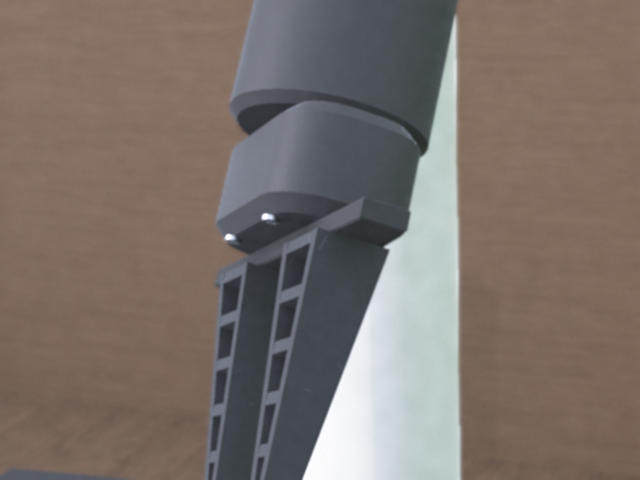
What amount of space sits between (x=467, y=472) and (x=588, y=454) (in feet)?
1.033

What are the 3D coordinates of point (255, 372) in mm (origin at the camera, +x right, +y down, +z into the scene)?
(-19, 39, 458)

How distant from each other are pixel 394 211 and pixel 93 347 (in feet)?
14.395

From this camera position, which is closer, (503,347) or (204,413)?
(503,347)

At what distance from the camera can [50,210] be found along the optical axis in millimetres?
4692

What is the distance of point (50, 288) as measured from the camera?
474.6cm

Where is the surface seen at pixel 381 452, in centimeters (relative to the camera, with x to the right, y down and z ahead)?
(2.9, 9.9, 73.1)

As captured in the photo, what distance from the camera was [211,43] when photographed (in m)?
4.337

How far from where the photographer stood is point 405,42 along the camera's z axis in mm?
442

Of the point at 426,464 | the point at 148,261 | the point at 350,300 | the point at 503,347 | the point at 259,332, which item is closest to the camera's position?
the point at 350,300

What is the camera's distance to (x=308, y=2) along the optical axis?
441mm

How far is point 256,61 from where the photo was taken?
44.6 cm

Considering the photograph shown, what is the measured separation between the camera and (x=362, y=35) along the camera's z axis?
0.437 meters

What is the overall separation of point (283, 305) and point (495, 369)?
12.304 feet

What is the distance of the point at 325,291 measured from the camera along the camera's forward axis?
41.0cm

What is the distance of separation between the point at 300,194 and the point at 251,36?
0.199 ft

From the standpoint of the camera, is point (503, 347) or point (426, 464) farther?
point (503, 347)

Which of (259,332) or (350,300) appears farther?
(259,332)

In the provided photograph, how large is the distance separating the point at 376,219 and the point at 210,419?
0.342 feet

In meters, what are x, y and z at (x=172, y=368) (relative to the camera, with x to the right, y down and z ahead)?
(-0.431, 0.376, 4.598)

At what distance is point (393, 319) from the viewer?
0.713 meters

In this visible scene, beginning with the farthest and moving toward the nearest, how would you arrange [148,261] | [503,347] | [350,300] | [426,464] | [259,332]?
[148,261] > [503,347] > [426,464] > [259,332] > [350,300]

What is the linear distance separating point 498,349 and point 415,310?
343.9 cm
